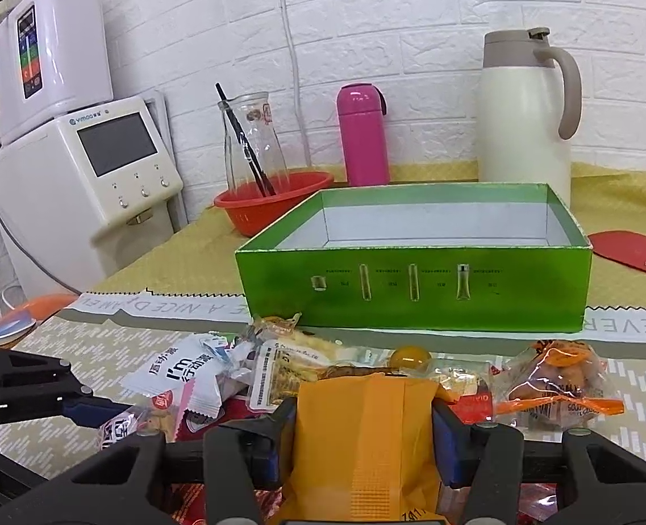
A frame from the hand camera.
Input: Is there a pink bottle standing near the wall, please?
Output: Yes, a pink bottle with a dark strap on its lid is standing near the wall.
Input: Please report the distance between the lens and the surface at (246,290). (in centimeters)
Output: ~36.4 centimeters
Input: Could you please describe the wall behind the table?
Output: It is a white wall with a brick pattern.
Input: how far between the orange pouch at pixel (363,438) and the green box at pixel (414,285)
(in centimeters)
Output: ~20.5 centimeters
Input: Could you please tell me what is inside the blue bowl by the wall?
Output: The bowl is red; it holds a glass vessel.
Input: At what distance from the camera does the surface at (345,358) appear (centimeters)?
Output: ~28.5 centimeters
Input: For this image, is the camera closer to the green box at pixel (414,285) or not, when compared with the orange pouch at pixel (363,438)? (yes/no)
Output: no
